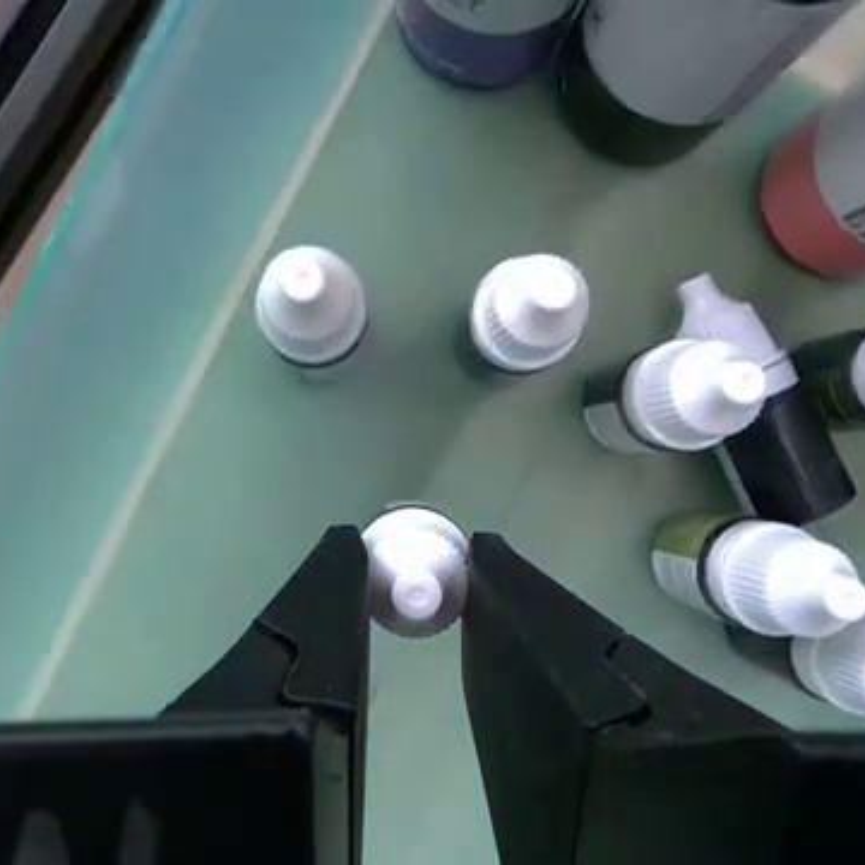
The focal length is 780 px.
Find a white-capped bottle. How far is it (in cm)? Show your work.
Position in the image: (676, 400)
Edges: (671, 342), (676, 450)
Apparent span = sqrt((676 - 671)^2 + (450 - 342)^2) = 108 px
True span ≈ 1.7 cm
Distance = focal length * true span / apparent span = 780 * 1.7 / 108 = 12.3 cm
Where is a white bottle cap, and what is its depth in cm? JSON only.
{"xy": [532, 296], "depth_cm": 11.4}
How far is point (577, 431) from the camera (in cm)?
15.6
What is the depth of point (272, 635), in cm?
7.5
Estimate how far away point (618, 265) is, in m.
0.158
